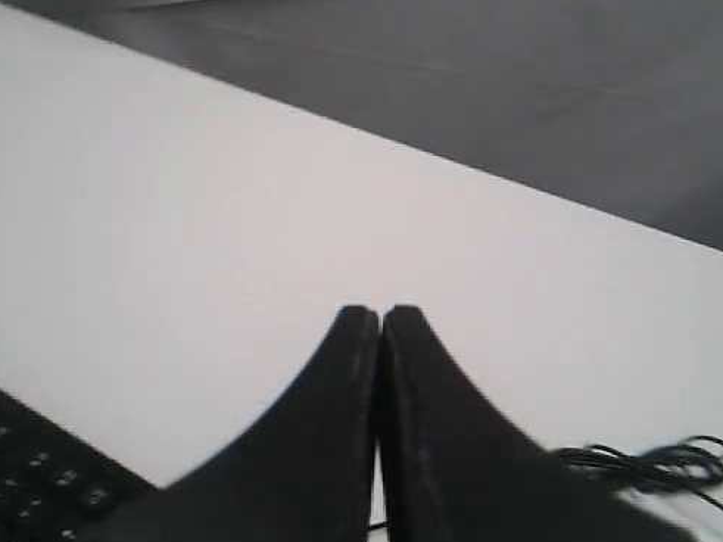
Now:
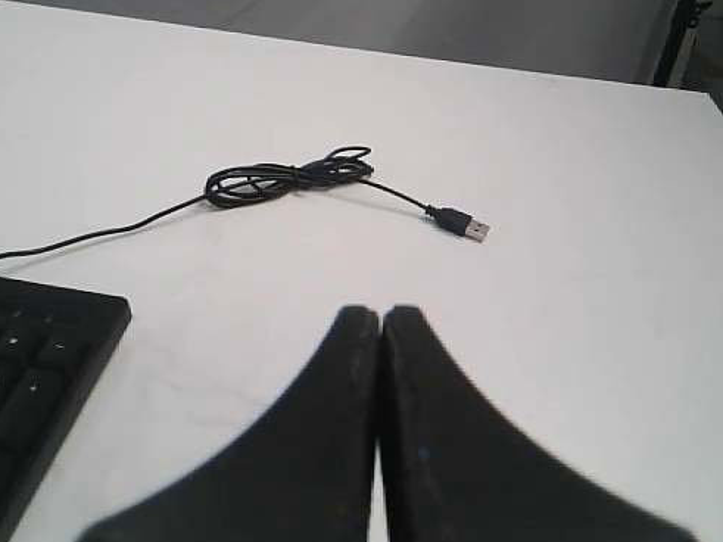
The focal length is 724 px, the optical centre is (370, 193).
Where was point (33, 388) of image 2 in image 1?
out of view
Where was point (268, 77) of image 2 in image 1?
[609, 281]
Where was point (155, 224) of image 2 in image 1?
hidden
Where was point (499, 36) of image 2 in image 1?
out of view
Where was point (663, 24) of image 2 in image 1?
out of view
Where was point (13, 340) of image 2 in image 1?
out of view
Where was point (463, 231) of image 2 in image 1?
out of view
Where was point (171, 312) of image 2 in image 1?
out of view
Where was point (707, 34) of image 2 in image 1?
out of view
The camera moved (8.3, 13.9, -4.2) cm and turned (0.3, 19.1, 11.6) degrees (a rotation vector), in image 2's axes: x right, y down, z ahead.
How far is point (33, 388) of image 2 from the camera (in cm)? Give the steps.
In image 1: out of view, so can't triangulate
Depth by eye ≈ 27.9 cm
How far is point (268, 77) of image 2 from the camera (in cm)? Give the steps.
In image 1: (609, 281)
Lens distortion: small
With the camera's turn undone = (609, 281) rotated by (-0.3, -19.1, -11.6) degrees = (373, 257)
Parallax in y = 257 - 77 = 180 px
Pixels from centre = 257 - 193 = 64 px
Depth = (focal length × move down - pixels from centre × move ahead) / parallax = (724 × 13.9 - 64 × (-4.2)) / 180 = (10063.6 - (-268.8)) / 180 = 10332.4 / 180 = 57.4 cm
